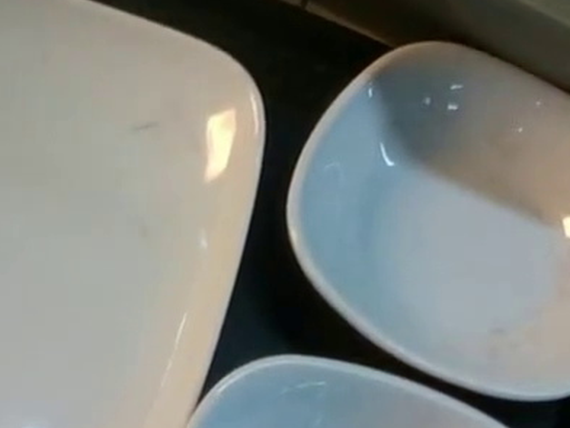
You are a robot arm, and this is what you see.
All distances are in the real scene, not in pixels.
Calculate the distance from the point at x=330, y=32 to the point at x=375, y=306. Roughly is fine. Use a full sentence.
The direct distance between the point at x=330, y=32 and the point at x=375, y=306 works out to 12 cm.
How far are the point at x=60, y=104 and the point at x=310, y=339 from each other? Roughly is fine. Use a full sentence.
A string stretched from the point at x=60, y=104 to the point at x=310, y=339 would measure 12 cm.
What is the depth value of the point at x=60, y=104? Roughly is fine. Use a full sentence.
Looking through the camera, the point at x=60, y=104 is about 48 cm away.
